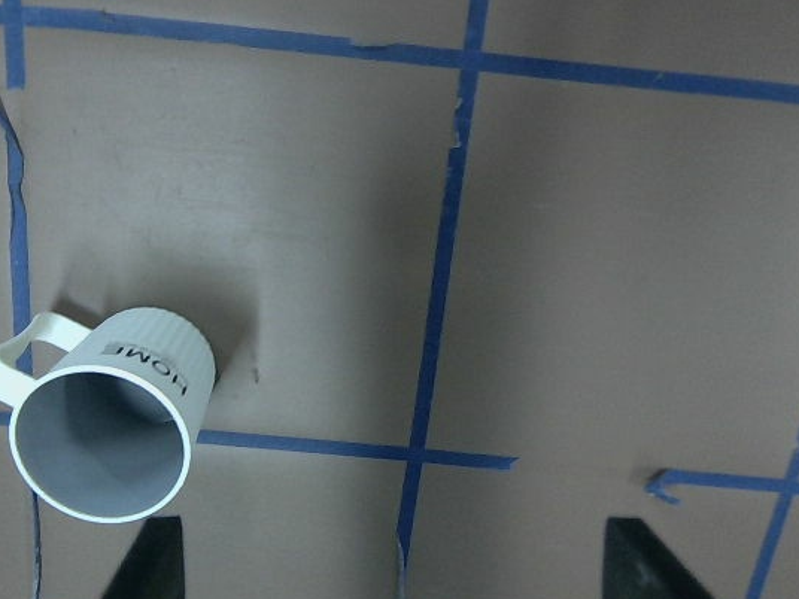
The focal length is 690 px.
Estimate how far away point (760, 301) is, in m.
0.37
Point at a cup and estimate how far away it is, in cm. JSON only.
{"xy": [90, 452], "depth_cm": 34.2}
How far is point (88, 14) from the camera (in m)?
0.33
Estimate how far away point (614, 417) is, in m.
0.40
